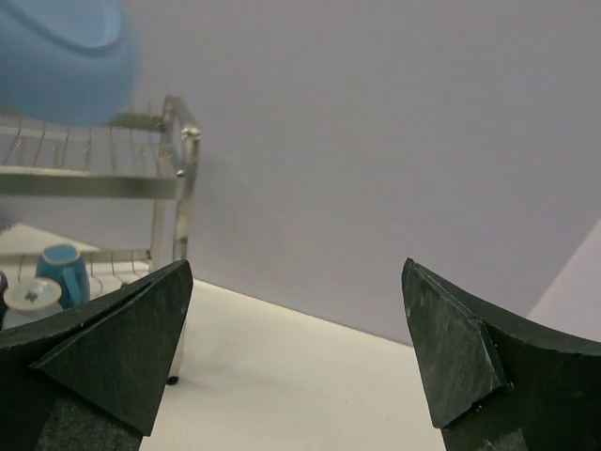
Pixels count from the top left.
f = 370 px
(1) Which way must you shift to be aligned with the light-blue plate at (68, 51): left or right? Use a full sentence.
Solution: Relative to my fingers, the light-blue plate is on my left.
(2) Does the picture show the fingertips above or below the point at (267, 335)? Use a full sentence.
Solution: The fingertips appear above the point at (267, 335) in the picture.
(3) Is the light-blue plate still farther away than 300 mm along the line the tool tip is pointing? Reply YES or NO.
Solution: NO.
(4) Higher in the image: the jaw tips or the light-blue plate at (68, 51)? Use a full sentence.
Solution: The light-blue plate at (68, 51) is higher in the image.
